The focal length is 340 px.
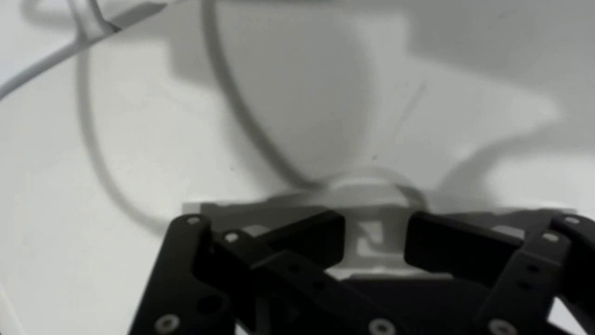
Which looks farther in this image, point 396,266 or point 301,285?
point 396,266

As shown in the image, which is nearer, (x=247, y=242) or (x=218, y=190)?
(x=247, y=242)

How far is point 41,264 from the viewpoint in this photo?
0.539ft

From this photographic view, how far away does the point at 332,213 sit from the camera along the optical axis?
0.436ft

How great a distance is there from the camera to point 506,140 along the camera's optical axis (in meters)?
0.136

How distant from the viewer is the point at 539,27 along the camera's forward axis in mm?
126

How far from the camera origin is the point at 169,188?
0.153 metres

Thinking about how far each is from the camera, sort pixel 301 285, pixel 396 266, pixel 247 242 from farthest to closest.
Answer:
pixel 396 266 > pixel 247 242 > pixel 301 285

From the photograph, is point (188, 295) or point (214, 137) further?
point (214, 137)

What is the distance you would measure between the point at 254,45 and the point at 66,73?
3.20 inches

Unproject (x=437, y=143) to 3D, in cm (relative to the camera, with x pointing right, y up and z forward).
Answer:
(5.6, 1.0, 13.9)

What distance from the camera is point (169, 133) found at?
148mm

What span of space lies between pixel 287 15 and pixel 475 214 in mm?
111

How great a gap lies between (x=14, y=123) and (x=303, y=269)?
0.486ft

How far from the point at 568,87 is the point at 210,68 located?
13.9 cm

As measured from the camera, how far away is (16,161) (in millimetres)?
154

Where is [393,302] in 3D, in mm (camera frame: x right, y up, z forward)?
(21, -30, 75)

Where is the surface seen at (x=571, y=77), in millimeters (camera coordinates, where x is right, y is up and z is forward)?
(102, 35, 128)

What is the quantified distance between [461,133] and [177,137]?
0.119m

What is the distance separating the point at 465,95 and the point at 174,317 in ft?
0.414

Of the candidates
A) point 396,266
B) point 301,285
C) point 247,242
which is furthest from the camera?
point 396,266

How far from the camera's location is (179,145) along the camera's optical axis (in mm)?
149

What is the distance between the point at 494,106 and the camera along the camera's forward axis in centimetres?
13.4
